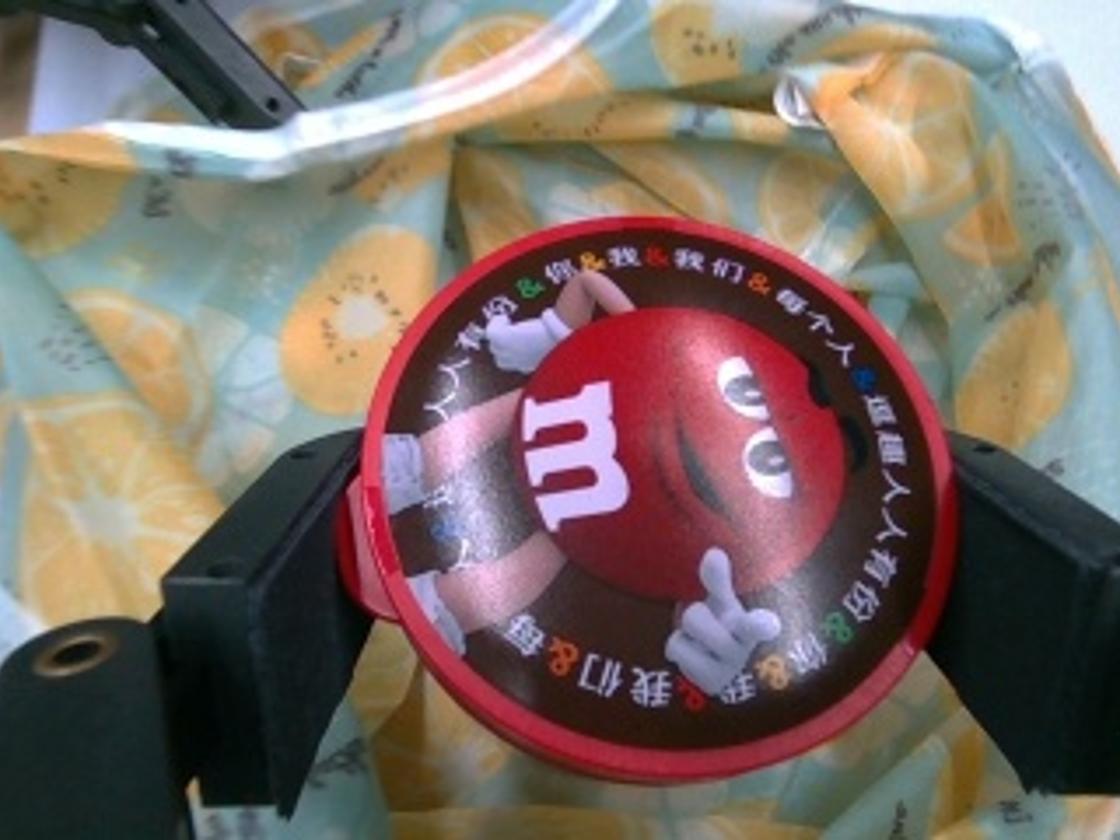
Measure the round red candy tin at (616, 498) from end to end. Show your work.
True span ≈ 6.5 cm
Edge pixels: (362, 498), (953, 498)
Span in the image = 953 - 362 = 591 px
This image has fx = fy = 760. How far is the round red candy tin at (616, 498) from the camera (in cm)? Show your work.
Distance = focal length * true span / span in the image = 760 * 6.5 / 591 = 8.4 cm
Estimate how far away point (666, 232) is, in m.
0.10
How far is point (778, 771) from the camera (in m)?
0.14
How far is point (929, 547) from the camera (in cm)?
8.3
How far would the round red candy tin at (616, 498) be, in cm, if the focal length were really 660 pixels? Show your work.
Distance = focal length * true span / span in the image = 660 * 6.5 / 591 = 7.3 cm
